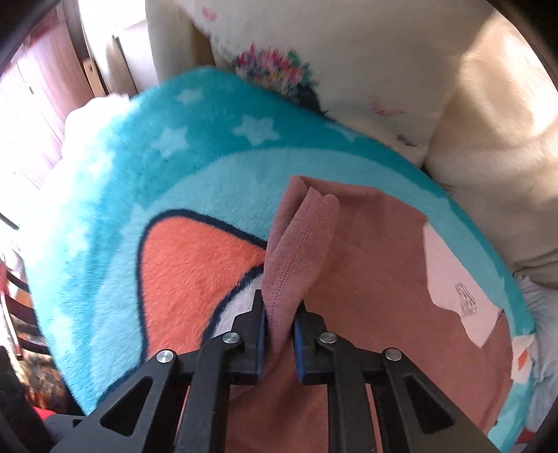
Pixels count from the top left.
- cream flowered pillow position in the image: <314, 52>
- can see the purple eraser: No
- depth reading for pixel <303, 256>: 4.6 in
